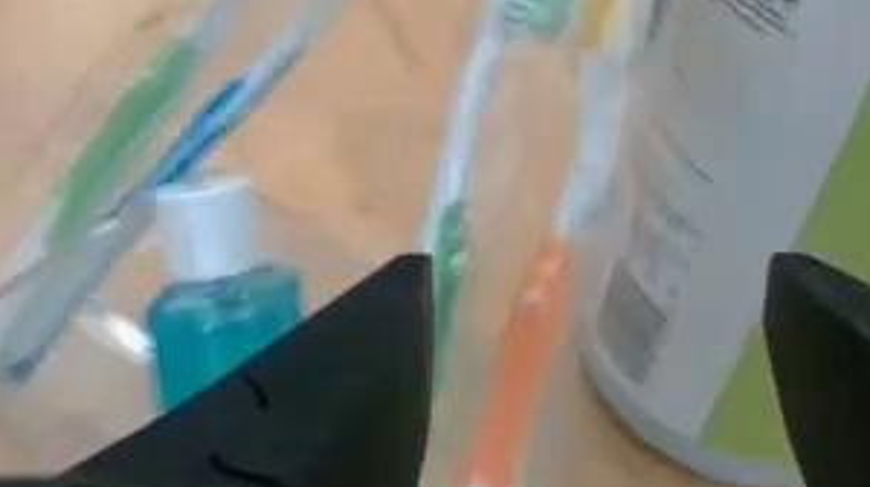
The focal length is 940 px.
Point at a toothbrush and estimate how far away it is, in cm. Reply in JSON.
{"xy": [44, 314], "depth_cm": 21.9}
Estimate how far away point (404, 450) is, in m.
0.09
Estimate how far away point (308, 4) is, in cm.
20.4
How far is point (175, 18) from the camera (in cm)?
40.5
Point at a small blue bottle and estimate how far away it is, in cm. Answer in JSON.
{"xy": [230, 302], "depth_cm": 20.5}
